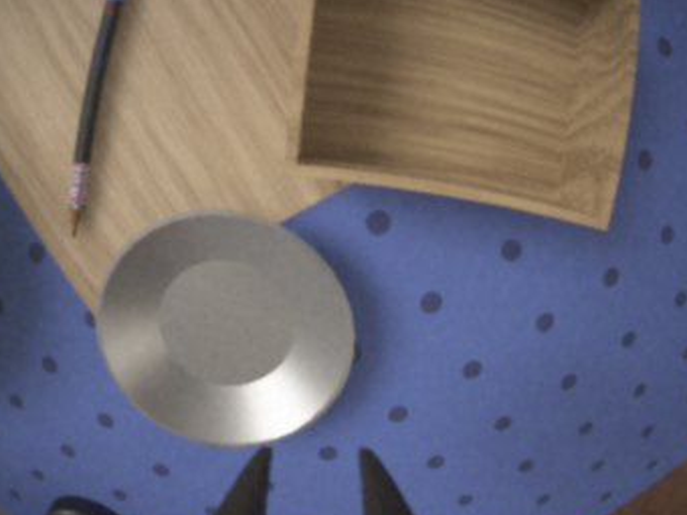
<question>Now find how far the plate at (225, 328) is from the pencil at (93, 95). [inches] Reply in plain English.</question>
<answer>Estimated: 5.8 inches.</answer>
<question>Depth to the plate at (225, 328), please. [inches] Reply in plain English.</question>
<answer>Maybe 9.2 inches.</answer>
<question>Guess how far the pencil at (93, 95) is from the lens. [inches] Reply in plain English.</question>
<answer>7.4 inches or so.</answer>
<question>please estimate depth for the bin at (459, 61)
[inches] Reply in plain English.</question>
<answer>8.0 inches or so.</answer>
